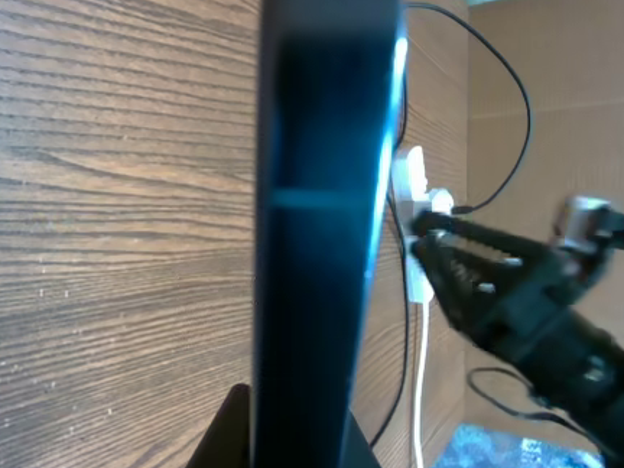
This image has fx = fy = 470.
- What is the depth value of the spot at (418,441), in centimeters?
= 69.0
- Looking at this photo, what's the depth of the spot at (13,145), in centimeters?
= 19.4
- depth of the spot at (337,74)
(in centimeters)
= 4.1
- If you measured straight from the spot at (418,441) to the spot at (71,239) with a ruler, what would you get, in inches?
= 24.4
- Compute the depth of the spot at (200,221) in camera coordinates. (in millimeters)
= 298
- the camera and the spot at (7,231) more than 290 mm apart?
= no
